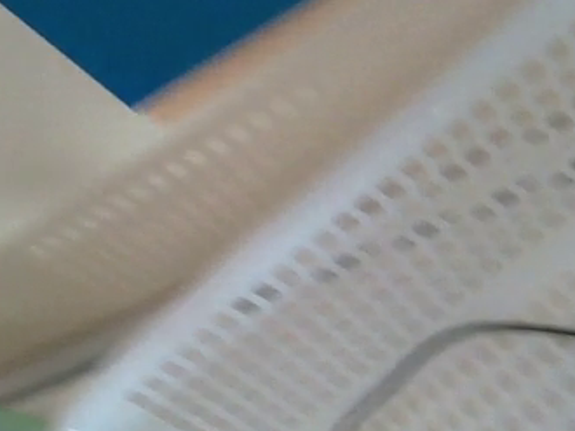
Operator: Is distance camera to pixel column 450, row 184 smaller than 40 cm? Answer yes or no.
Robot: Yes.
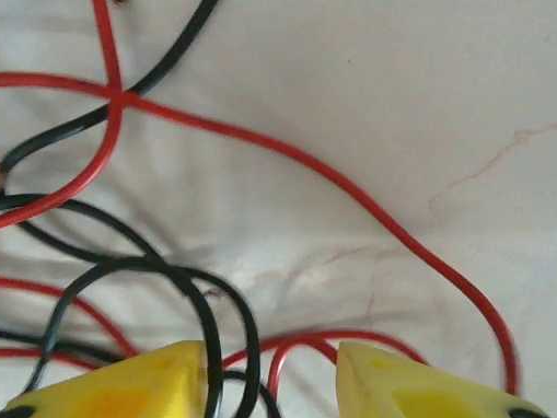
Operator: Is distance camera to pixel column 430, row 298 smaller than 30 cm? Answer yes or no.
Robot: Yes.
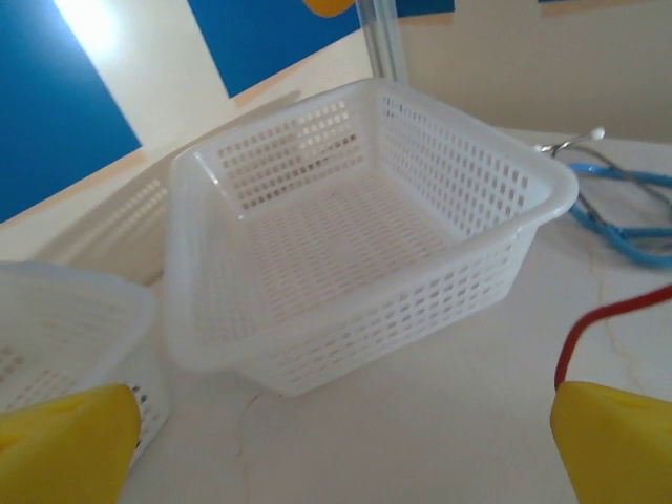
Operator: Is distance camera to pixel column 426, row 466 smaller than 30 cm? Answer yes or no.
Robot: Yes.
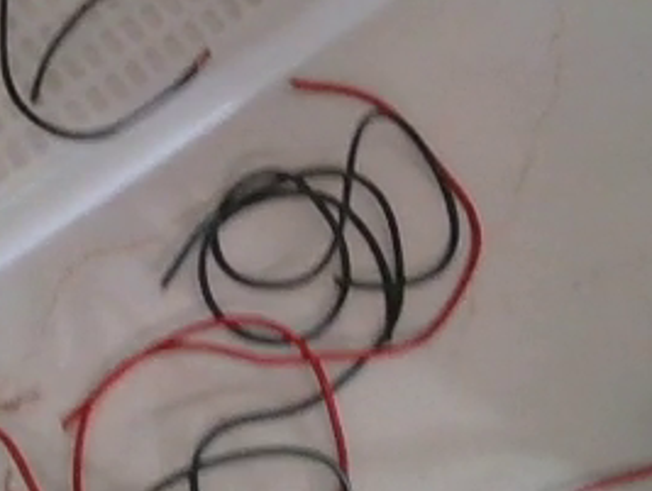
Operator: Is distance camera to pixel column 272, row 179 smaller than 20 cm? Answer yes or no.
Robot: No.
